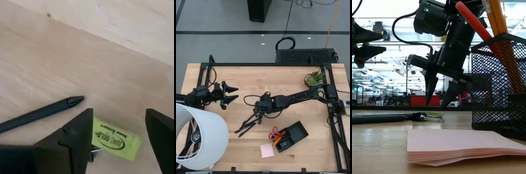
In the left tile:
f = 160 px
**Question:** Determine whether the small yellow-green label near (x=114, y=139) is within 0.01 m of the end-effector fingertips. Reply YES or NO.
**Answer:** NO.

